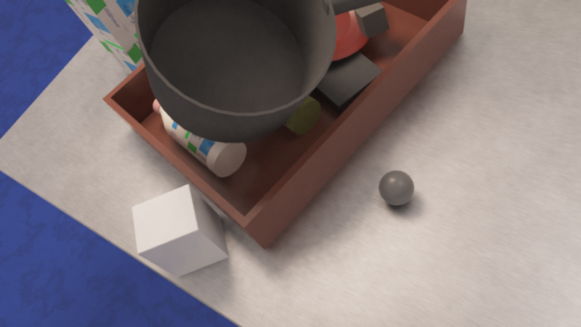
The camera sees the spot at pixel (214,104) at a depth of 21.2 in.
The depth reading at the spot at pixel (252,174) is 23.3 in.
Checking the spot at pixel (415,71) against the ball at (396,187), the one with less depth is the ball at (396,187).
